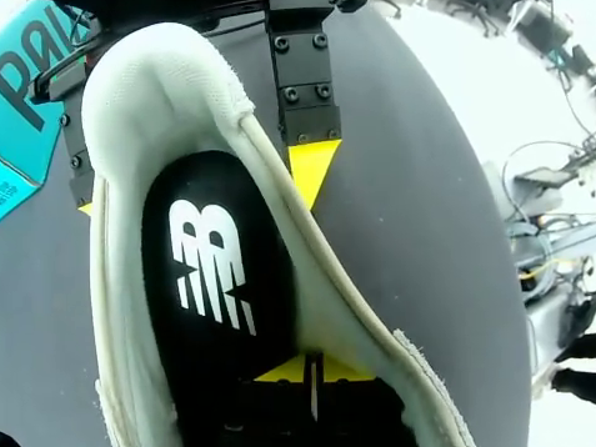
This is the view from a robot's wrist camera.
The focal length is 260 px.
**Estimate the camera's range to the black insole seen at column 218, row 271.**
Around 10.7cm.

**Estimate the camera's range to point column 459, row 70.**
Around 102.8cm.

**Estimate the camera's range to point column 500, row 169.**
Around 66.7cm.

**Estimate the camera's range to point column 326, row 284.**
Around 9.0cm.

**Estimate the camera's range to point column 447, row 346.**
Around 13.2cm.

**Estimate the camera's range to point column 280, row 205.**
Around 8.6cm.

